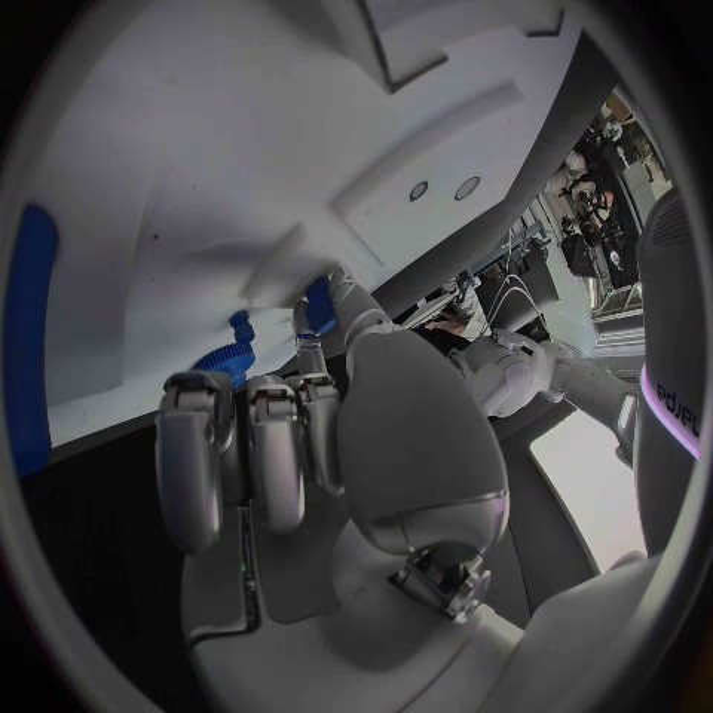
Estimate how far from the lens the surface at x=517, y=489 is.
138.5 cm
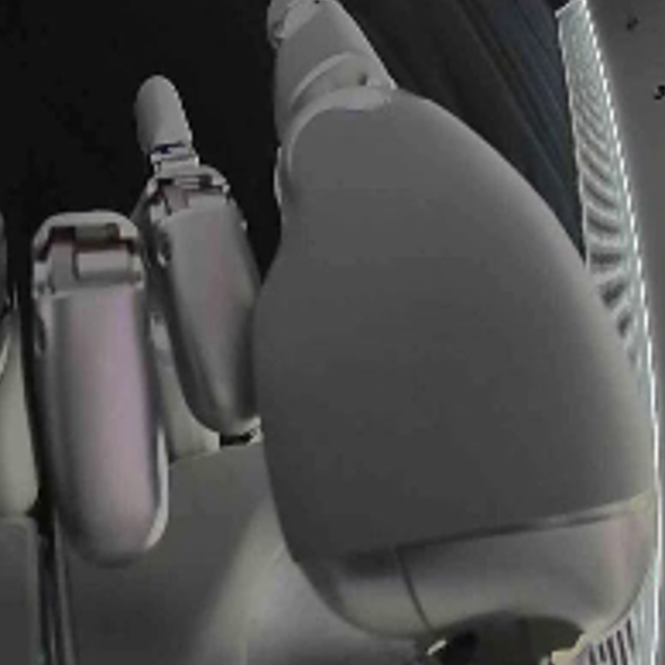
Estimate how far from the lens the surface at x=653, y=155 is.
161.7 cm
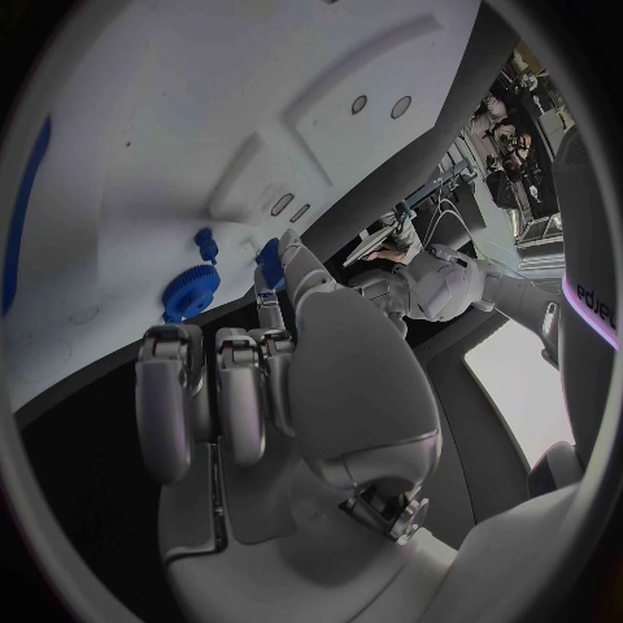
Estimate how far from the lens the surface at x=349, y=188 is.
20.0 cm
